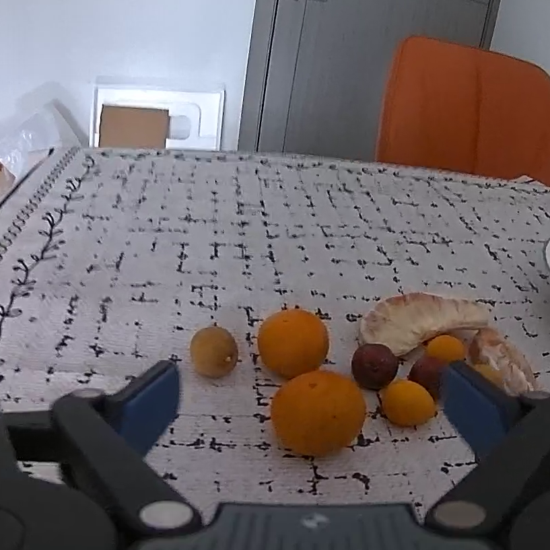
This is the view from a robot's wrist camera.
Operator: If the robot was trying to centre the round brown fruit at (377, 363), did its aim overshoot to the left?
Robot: yes
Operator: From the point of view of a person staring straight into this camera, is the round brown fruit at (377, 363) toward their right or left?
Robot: left
